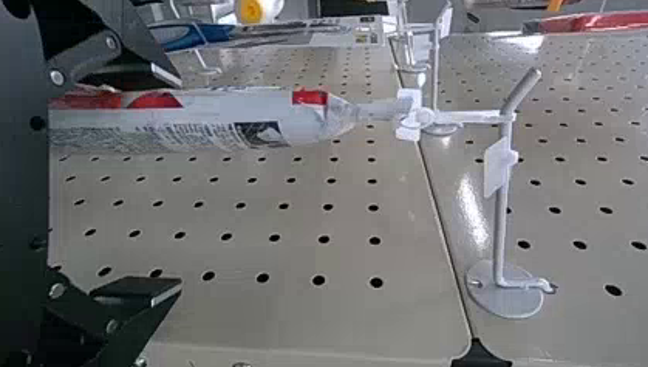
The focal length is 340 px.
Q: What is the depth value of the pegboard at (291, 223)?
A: 26.9 cm
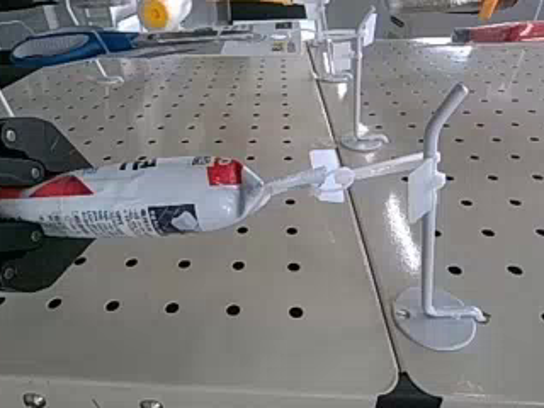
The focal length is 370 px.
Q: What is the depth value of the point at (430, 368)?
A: 18.7 cm
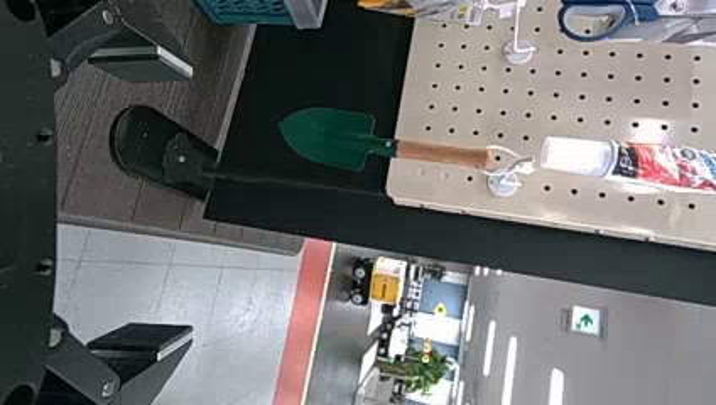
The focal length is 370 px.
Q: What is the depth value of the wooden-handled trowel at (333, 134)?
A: 39.2 cm
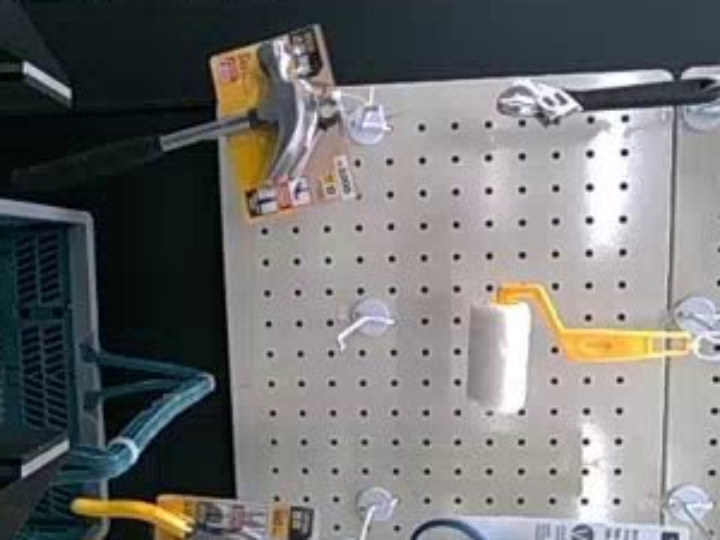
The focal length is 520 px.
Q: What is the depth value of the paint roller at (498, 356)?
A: 41.6 cm
